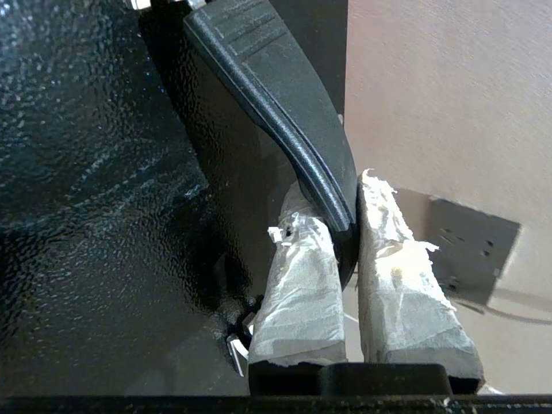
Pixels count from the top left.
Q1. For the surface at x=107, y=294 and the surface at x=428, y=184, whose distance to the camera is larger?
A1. The surface at x=428, y=184

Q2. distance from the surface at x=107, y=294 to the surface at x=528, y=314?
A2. 0.470m

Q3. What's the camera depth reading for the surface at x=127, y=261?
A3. 0.118m

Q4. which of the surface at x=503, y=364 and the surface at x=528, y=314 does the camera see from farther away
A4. The surface at x=503, y=364

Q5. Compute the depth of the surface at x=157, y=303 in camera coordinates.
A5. 0.132m

